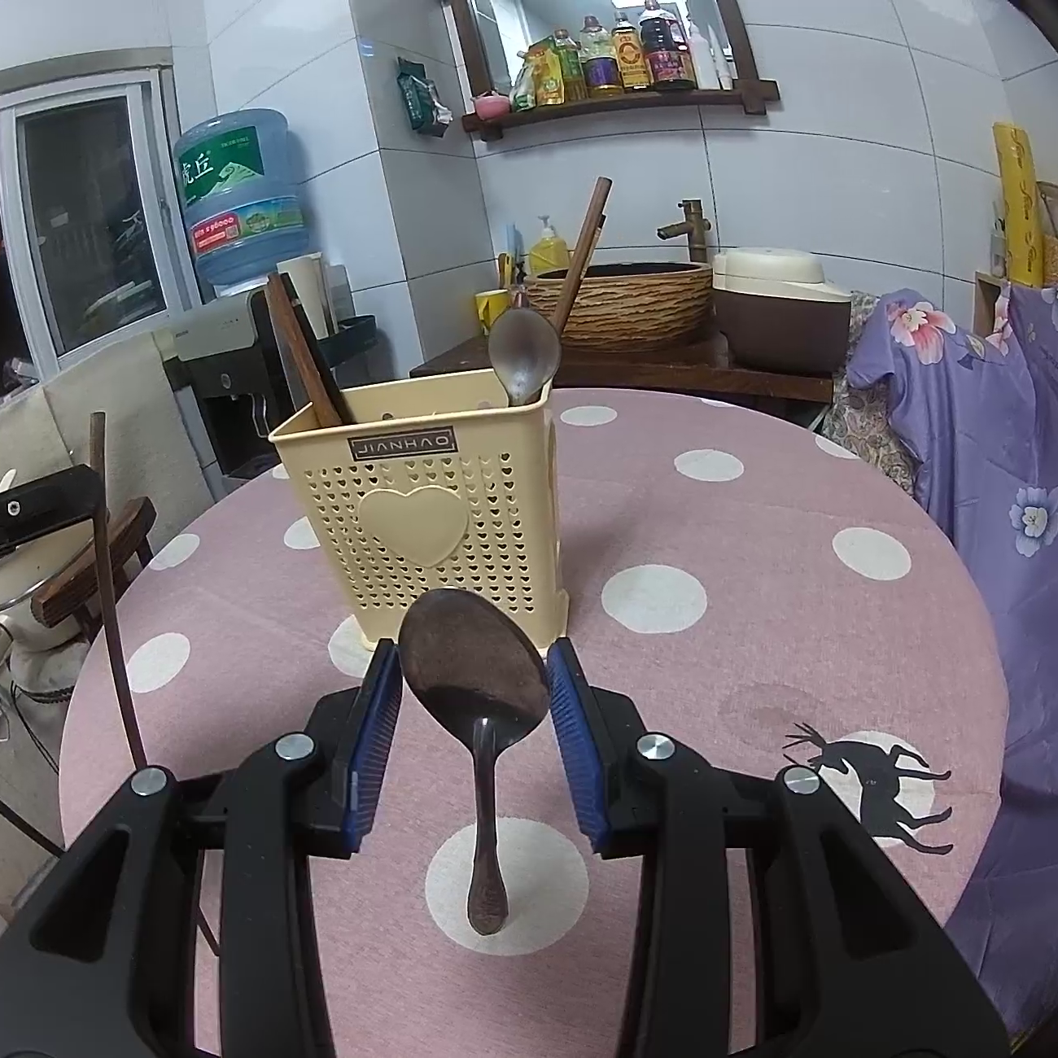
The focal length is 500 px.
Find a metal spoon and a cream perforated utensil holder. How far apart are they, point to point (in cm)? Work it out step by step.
Metal spoon: at (524, 351), depth: about 21.9 cm
Cream perforated utensil holder: at (416, 497), depth: about 24.0 cm
Gap across the image: about 8.4 cm
Depth gap = 24.0 - 21.9 = 2.1 cm
Straight-line distance = sqrt(gap across the image^2 + depth gap^2) = sqrt(8.4^2 + 2.1^2) = 8.7 cm
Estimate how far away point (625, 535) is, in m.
0.379
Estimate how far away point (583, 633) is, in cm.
29.9
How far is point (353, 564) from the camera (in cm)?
27.9
